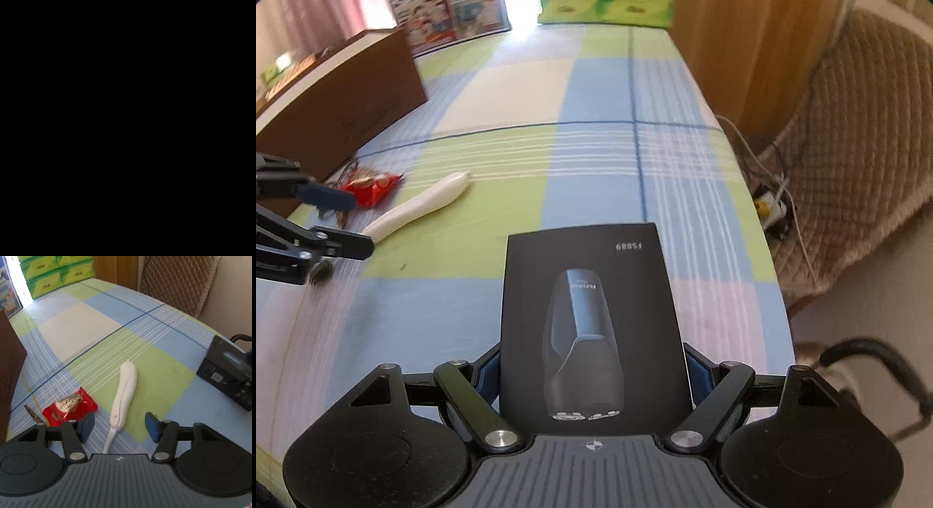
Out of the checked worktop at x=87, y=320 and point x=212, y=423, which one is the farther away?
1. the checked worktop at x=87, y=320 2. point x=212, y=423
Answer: 1. the checked worktop at x=87, y=320
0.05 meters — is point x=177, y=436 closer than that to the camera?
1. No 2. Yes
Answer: 1. No
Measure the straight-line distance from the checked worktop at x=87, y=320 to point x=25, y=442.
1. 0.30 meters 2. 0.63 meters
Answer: 1. 0.30 meters
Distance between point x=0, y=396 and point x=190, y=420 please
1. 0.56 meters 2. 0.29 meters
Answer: 2. 0.29 meters
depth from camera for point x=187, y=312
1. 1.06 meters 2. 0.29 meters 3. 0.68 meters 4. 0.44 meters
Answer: 3. 0.68 meters
